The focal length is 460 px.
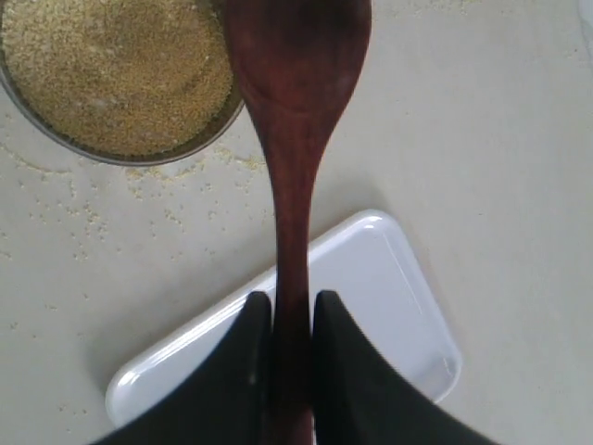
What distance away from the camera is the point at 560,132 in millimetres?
443

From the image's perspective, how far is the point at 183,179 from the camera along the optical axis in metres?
0.33

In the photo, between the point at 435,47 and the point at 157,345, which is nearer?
the point at 157,345

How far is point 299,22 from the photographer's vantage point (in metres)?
0.11

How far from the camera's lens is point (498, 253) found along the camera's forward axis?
43.5 cm

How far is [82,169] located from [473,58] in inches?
12.94

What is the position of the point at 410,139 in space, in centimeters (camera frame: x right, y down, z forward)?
(9.8, -5.5, 38.8)

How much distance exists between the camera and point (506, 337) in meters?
0.45

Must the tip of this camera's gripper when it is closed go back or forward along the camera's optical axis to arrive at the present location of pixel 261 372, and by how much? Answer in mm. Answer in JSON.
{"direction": "back", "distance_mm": 33}

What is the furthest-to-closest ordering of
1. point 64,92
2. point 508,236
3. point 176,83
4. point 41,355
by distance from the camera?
point 508,236 → point 41,355 → point 176,83 → point 64,92

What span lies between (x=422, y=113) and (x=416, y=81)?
27 millimetres

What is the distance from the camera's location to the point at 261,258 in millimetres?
355

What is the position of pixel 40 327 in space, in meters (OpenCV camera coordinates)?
(-0.170, 0.083, 0.309)

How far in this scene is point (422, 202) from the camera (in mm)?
400

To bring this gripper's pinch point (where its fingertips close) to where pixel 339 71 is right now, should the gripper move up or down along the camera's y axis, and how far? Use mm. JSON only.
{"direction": "up", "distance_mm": 64}

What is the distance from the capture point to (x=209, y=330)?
0.35 metres

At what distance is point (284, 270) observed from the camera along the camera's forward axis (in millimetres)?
103

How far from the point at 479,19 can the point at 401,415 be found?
0.41 m

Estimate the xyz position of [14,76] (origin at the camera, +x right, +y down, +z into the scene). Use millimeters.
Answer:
(-145, -66, 239)

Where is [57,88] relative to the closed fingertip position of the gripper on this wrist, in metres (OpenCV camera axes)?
(-0.129, -0.095, 0.132)

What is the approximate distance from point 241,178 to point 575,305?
37.8 centimetres

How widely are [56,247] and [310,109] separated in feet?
0.86

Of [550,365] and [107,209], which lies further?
[550,365]

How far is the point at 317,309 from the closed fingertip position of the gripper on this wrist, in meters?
0.02

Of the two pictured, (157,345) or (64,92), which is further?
(157,345)

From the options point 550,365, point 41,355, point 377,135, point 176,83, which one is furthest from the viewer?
point 550,365

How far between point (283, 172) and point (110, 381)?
0.29 meters
